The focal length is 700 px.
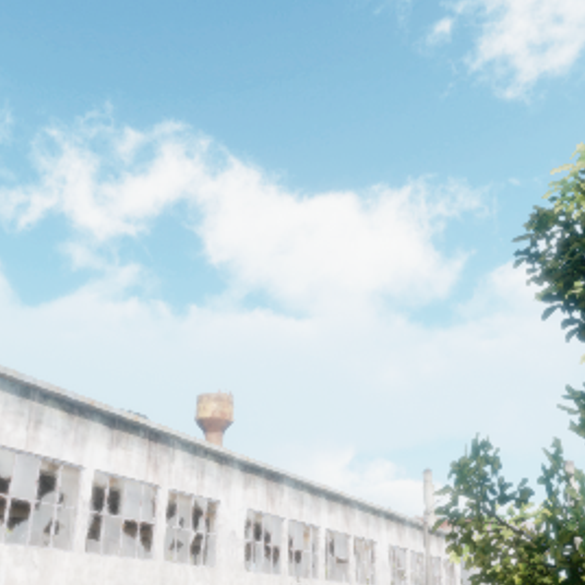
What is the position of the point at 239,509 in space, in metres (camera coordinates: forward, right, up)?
(29.85, -2.44, -9.46)

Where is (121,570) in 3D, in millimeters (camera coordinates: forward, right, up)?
(22647, -5785, -9307)

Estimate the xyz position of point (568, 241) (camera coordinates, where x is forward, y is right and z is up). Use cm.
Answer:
(686, 259, 47)

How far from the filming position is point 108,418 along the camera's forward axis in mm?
23491

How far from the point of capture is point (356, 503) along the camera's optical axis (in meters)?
41.5

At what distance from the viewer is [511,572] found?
6230mm

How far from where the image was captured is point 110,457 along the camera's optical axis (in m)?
23.2

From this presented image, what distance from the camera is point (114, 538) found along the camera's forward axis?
158 feet

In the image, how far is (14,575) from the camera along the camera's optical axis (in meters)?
18.8

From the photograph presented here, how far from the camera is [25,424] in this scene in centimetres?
2019

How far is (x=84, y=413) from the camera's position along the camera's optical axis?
22.5 metres

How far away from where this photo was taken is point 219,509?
94.1 ft

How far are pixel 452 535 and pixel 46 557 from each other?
674 inches
